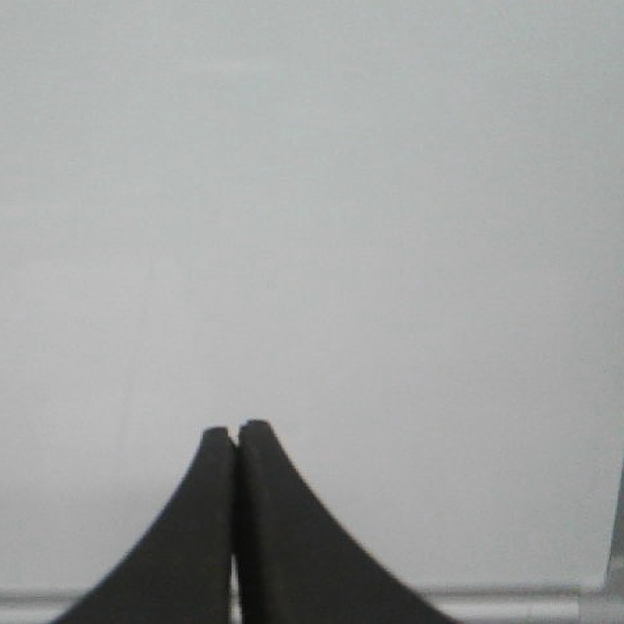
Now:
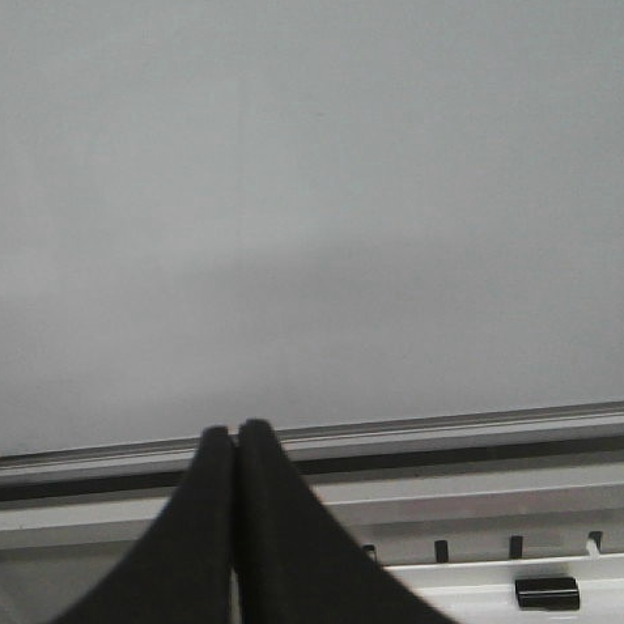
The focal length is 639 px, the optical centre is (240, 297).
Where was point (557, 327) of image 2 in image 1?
[419, 464]
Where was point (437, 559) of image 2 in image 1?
out of view
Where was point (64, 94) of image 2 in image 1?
out of view
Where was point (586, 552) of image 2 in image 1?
out of view
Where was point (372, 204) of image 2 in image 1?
[252, 307]
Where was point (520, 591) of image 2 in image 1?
out of view
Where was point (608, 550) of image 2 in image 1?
out of view
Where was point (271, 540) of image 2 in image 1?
on the gripper
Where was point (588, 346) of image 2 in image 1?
[447, 489]
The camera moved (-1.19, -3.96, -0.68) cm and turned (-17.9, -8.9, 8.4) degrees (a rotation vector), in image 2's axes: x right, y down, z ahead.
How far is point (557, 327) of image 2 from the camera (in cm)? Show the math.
Match in image 1: (419, 464)
Lens distortion: small
Without the rotation = (419, 464) rotated by (17.9, 8.9, -8.4) degrees = (535, 229)
Parallax in y = 229 - 327 = -98 px
Pixels from centre = 229 - 297 = -68 px
Depth = (focal length × move down - pixels from centre × move ahead) / parallax = (639 × (-3.96) - (-68) × (-0.68)) / (-98) = (-2530.44 - 46.24) / (-98) = -2576.68 / (-98) = 26.3 cm
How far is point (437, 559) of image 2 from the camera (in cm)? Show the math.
Match in image 1: out of view, so can't triangulate
Estimated depth ≈ 37.3 cm
